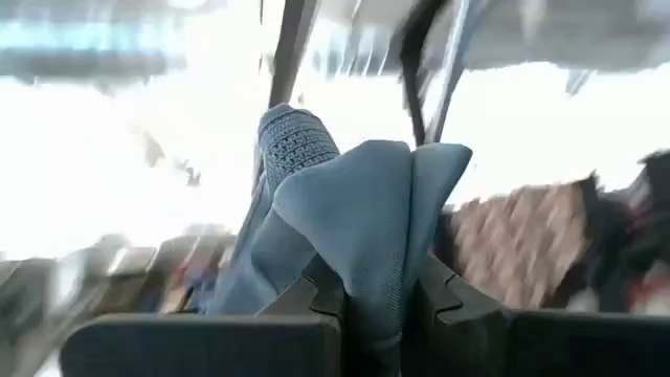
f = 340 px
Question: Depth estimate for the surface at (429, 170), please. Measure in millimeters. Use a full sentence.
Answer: The camera is separated from the surface at (429, 170) by 79 mm.

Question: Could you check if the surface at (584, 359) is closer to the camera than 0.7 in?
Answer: Nope

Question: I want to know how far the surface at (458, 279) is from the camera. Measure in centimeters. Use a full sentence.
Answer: Seen from the camera, the surface at (458, 279) lies at a depth of 7.3 cm.

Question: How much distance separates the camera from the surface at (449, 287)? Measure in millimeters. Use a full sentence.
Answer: The surface at (449, 287) appears at a camera distance of 69 mm.

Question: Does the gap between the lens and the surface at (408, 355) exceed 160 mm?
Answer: Nope

